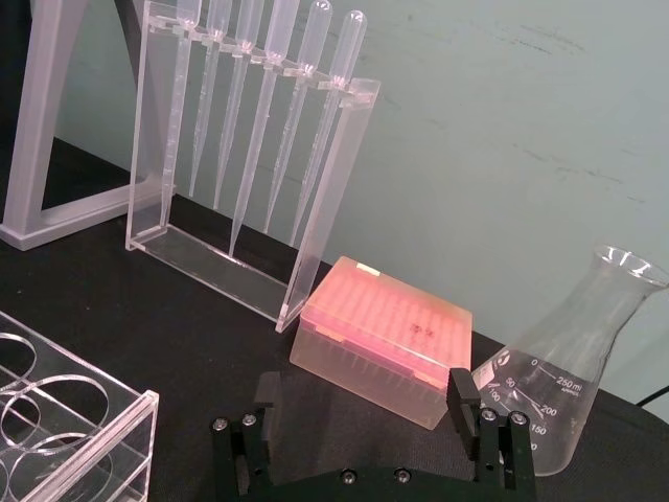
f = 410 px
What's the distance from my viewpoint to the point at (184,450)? approximately 21.8 cm
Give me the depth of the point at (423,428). approximately 27.9 cm
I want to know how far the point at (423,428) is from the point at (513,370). approximately 7.2 cm
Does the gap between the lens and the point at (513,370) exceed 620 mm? no
